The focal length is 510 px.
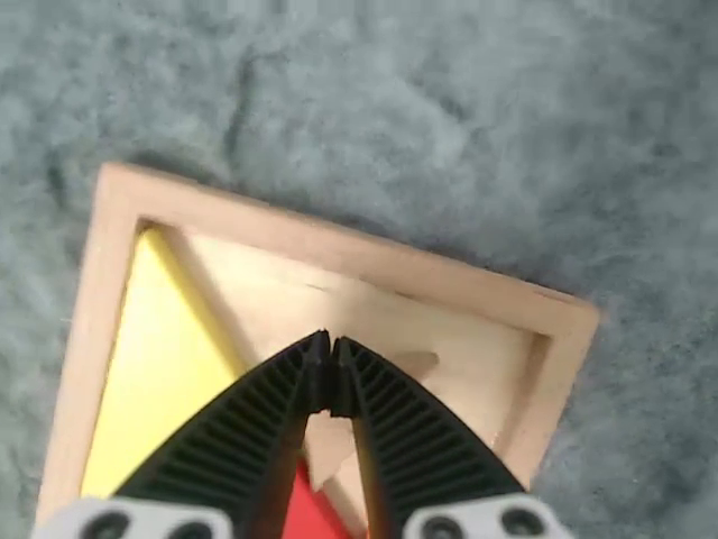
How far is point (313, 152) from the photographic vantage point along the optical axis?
12.4 cm

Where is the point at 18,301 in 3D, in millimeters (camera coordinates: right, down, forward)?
(-87, 10, 133)

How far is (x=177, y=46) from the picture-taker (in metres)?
0.119

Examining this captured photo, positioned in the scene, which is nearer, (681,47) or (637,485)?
(681,47)

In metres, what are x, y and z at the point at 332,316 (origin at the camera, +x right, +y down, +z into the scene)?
(-0.005, 0.014, 0.131)

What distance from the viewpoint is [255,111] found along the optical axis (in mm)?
122

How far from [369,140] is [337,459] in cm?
8.5

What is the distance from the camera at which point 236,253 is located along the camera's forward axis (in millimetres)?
127

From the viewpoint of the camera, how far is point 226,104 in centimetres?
12.1

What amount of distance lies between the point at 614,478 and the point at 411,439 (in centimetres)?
8.6

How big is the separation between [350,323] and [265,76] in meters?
0.064

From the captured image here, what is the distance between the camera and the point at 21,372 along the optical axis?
0.450ft

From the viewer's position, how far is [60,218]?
0.127 m

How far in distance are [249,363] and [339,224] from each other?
0.146 ft

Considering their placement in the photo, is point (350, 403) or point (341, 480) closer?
point (350, 403)

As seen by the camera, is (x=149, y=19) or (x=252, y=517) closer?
(x=252, y=517)

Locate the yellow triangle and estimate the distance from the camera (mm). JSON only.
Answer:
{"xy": [157, 361], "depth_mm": 129}

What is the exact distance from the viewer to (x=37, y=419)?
0.140 m
